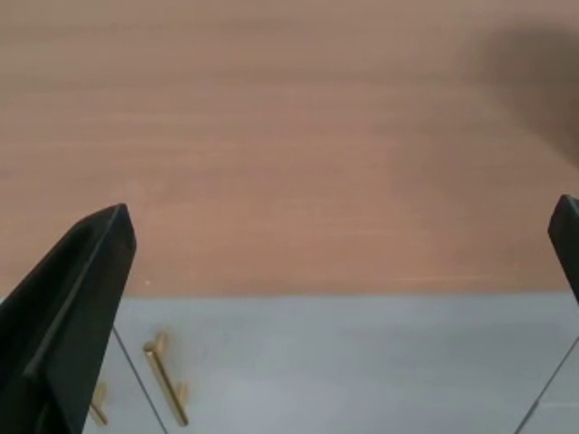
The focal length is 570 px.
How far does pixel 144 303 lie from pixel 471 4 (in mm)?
548

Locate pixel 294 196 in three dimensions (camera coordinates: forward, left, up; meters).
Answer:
(0.479, -0.005, 0.016)

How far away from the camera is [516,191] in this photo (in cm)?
47.5

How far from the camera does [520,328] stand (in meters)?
0.450

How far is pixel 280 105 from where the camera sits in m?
0.571

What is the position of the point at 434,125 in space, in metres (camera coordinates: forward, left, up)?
(0.540, -0.137, 0.086)

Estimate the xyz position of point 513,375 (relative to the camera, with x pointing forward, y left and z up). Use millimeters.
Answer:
(517, -207, -146)

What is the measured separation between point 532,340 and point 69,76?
532mm

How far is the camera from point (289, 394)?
54.6 cm

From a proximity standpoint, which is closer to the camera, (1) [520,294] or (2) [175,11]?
(1) [520,294]

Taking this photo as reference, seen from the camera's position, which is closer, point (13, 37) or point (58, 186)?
point (58, 186)

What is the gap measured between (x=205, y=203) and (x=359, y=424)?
0.304 metres

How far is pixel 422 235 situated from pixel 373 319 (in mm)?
76

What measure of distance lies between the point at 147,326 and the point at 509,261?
0.282m

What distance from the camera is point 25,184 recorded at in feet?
1.655

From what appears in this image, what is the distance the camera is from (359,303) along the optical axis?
41.8cm

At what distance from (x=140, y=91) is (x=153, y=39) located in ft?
0.362

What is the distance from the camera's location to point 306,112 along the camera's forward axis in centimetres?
56.0

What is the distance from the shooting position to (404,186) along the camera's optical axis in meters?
0.483

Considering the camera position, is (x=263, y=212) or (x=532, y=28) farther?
(x=532, y=28)

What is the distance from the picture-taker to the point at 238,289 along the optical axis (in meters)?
0.417
